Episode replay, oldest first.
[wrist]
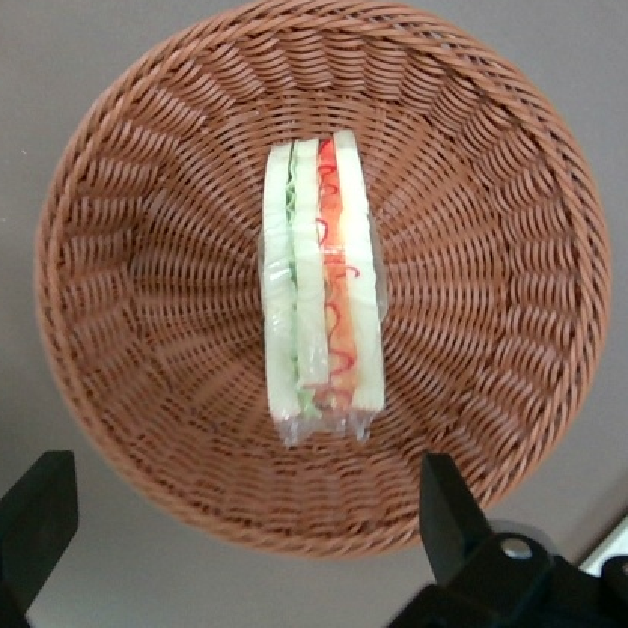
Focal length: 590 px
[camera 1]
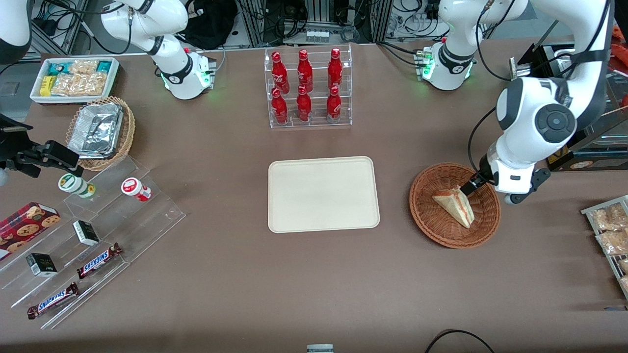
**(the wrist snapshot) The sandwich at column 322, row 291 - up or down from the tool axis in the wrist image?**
up

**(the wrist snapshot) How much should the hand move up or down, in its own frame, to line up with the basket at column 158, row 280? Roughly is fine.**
18 mm up

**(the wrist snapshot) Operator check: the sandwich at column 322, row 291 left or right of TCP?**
right

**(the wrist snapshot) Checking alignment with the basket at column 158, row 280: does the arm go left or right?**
left

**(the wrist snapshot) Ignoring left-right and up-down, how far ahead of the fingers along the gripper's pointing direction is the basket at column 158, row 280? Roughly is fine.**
186 mm

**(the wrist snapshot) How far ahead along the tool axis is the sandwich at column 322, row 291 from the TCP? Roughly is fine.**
82 mm

